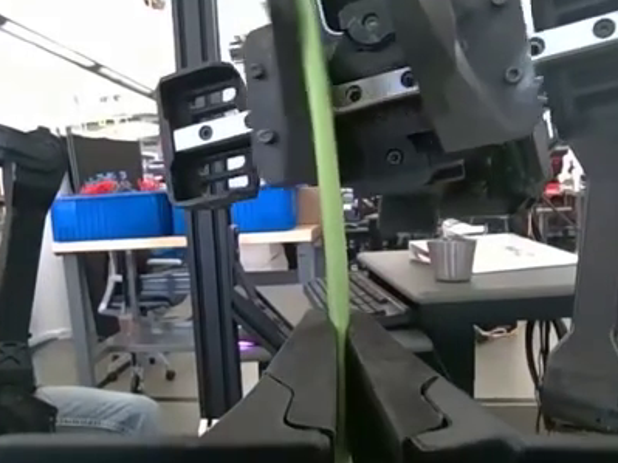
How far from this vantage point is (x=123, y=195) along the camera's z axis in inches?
82.75

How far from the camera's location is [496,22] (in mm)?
163

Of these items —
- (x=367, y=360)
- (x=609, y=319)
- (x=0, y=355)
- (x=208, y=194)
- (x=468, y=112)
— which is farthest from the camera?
(x=0, y=355)

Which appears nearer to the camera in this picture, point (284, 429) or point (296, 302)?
point (284, 429)

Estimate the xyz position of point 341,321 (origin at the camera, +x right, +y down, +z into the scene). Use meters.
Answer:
(0.006, 0.017, 0.095)

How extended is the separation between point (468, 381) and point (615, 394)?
0.444m

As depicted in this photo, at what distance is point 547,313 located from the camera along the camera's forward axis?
84.1 cm

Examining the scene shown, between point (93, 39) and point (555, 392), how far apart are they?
4486 millimetres

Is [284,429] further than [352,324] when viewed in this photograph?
No

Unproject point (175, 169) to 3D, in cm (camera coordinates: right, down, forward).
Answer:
(-5.7, -2.6, 21.0)

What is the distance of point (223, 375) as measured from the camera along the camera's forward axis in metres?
0.471

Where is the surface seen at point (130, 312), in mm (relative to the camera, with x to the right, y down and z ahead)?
(-1040, 471, 2849)

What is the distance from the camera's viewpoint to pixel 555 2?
7.07 inches

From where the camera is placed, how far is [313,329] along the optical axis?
0.301ft

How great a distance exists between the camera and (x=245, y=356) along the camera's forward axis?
19.75 inches

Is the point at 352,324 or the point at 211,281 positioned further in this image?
the point at 211,281

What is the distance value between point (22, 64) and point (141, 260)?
8.077 ft

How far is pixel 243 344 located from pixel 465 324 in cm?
49.3

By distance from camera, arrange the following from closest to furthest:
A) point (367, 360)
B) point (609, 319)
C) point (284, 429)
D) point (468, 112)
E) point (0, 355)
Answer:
point (284, 429)
point (367, 360)
point (468, 112)
point (609, 319)
point (0, 355)

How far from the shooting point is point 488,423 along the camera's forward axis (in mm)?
61

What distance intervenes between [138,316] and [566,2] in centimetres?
296.6

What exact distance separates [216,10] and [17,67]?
4.554m

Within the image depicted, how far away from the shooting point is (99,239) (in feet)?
7.074
